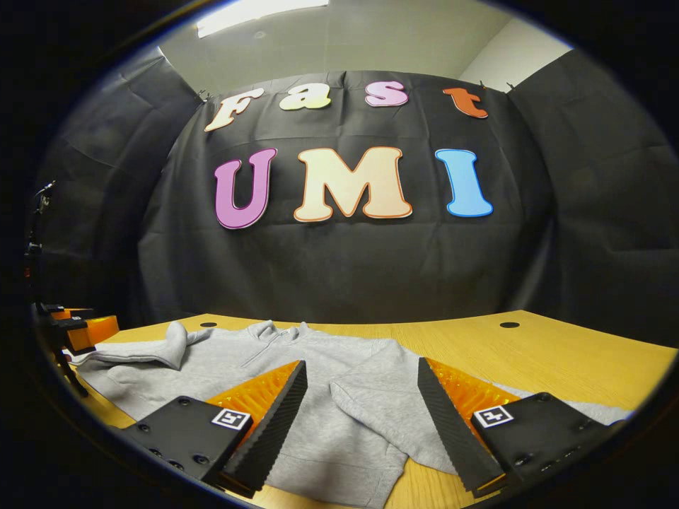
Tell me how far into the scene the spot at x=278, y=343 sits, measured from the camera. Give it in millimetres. 456 millimetres
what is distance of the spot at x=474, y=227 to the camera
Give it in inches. 27.0 inches
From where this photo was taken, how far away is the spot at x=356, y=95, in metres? 0.783 metres
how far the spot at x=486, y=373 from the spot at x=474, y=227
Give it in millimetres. 588 millimetres
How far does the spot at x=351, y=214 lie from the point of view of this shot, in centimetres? 73.7 centimetres
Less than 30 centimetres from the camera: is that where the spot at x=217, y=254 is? Nope
